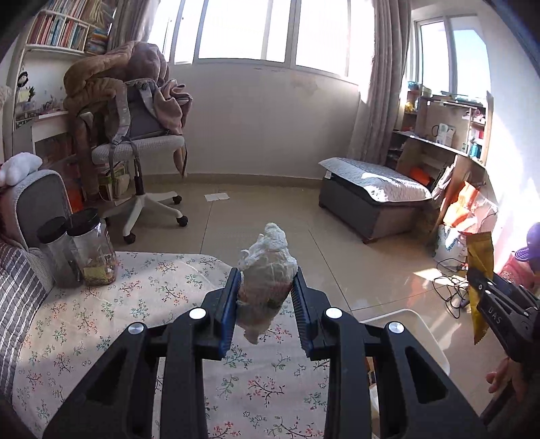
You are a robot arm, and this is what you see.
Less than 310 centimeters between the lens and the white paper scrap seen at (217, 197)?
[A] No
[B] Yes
B
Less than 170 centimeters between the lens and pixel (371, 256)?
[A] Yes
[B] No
A
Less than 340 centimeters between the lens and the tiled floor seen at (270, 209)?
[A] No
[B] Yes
B
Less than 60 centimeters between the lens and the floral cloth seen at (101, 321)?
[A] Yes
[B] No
A
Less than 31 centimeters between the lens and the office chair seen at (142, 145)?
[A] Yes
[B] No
B
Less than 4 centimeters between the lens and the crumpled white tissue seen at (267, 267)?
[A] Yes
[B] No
B
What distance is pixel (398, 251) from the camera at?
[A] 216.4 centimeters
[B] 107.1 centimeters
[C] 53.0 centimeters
B
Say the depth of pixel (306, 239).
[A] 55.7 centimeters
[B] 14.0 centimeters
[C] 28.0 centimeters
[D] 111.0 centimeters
D
